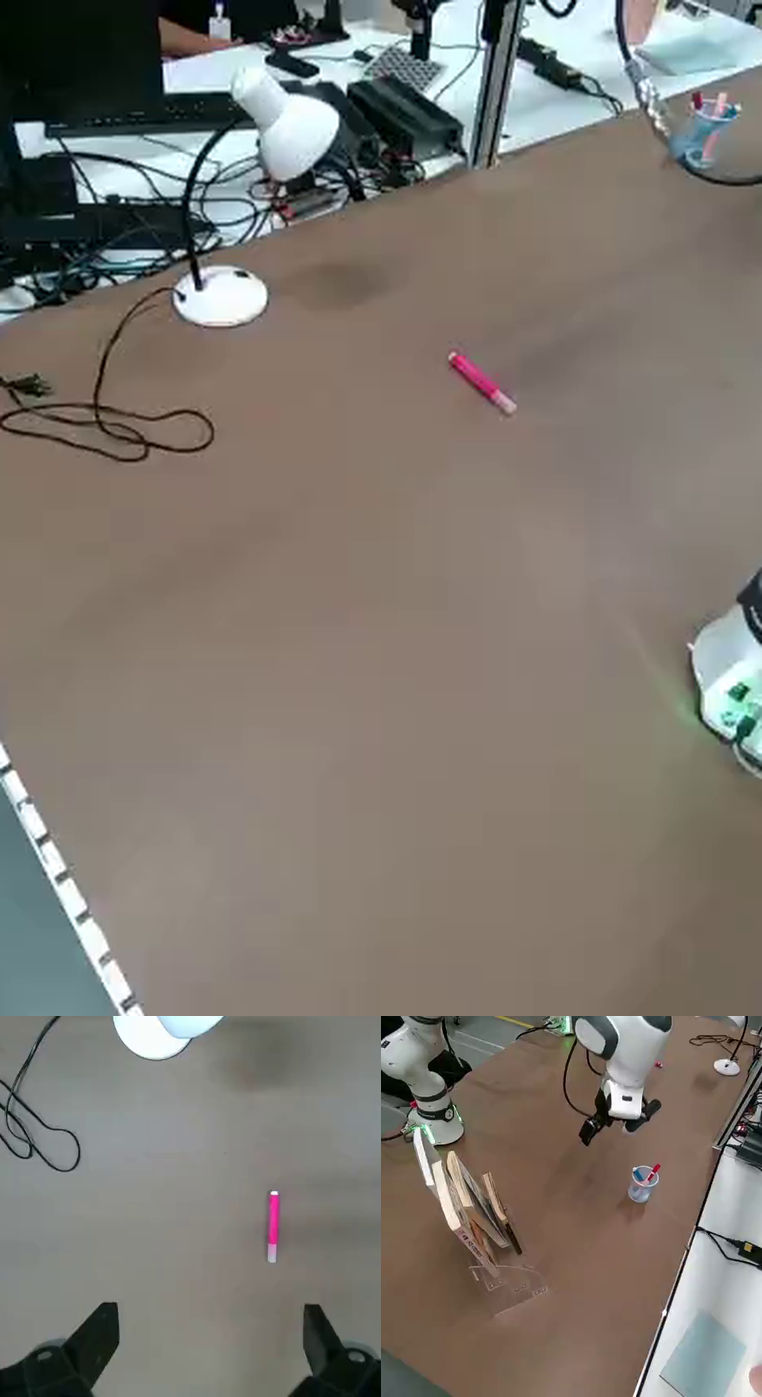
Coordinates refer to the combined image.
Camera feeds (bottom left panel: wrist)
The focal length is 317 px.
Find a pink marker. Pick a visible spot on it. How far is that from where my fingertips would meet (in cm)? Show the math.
Where the fingertips would meet: at (213, 1308), depth: about 15.6 cm
Pink marker: at (273, 1226), depth: about 57.8 cm
Forward = object depth - fingertip depth = 57.8 - 15.6 = 42.2 cm
Right of the fingertips: about 8.8 cm
Down from the fingertips: about -1.4 cm
Distance = sqrt(forward^2 + right^2 + down^2) = sqrt(42.2^2 + 8.8^2 + (-1.4)^2) = 43.1 cm
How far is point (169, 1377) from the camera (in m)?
0.64
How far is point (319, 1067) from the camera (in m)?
0.54
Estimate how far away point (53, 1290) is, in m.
0.61
